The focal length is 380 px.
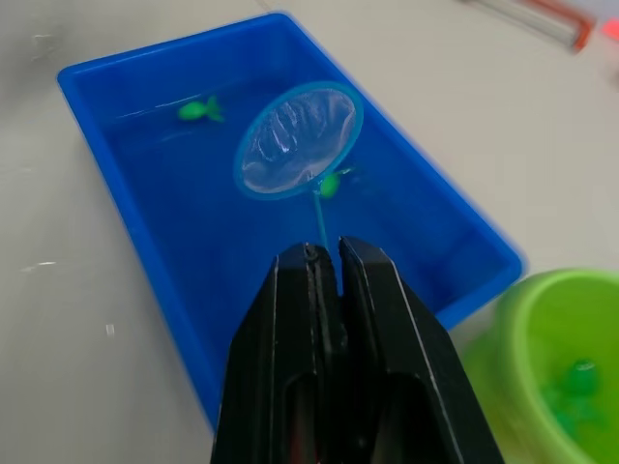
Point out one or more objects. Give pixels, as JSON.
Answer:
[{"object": "net", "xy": [298, 141]}]

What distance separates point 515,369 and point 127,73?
30.5 cm

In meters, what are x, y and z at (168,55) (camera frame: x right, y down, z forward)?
(-0.107, -0.131, 0.284)

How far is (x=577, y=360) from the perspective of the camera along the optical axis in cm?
21.2

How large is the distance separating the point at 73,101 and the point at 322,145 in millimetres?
176

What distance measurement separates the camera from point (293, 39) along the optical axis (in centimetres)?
30.6

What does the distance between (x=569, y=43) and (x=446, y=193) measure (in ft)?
1.228

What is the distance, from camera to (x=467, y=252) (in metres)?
0.224

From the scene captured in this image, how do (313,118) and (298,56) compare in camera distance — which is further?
(298,56)

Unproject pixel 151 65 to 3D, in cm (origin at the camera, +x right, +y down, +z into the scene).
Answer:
(-11.9, -12.3, 28.1)

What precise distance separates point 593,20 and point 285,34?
40.5 centimetres

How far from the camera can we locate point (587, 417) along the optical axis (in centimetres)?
20.5

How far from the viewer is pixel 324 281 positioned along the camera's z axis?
0.073m

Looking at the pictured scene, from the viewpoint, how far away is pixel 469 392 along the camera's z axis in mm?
57

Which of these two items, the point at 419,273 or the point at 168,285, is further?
the point at 419,273

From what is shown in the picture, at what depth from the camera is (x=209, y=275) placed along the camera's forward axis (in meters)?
0.244

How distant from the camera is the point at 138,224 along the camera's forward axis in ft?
0.664

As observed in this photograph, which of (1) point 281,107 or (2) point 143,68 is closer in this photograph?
(1) point 281,107
